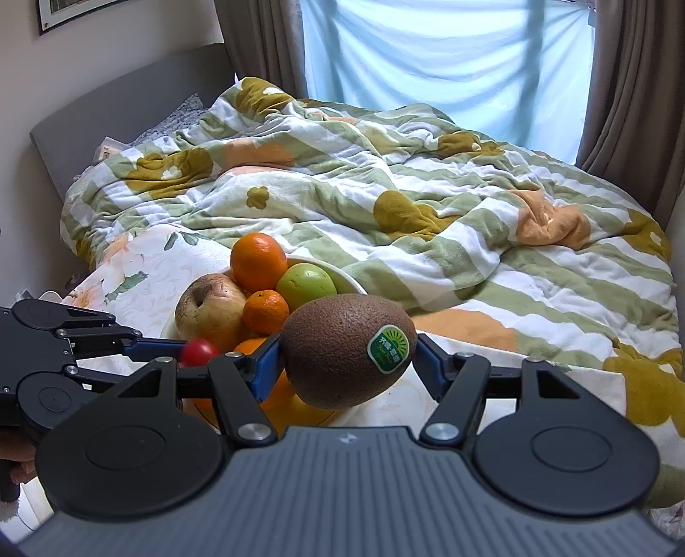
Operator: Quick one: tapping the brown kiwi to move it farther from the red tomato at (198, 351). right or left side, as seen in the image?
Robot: left
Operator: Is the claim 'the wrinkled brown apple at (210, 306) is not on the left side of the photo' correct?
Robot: no
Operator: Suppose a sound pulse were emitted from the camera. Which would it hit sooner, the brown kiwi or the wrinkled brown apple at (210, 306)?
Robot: the brown kiwi
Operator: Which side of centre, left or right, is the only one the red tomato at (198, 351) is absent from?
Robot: right
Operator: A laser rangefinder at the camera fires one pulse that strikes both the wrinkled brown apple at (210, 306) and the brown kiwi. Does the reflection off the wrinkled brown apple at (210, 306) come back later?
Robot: yes
